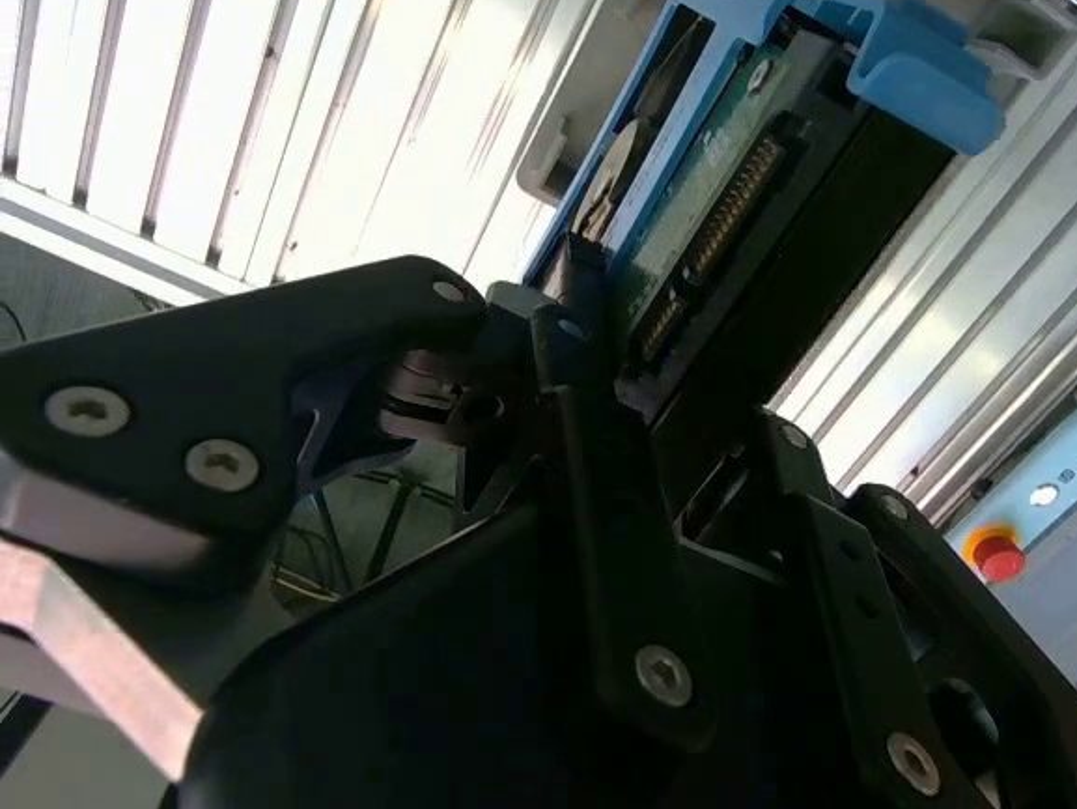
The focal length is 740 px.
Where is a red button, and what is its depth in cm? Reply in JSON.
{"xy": [1001, 561], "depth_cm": 47.9}
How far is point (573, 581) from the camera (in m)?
0.073
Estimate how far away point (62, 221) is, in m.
0.438
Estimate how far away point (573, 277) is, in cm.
14.6
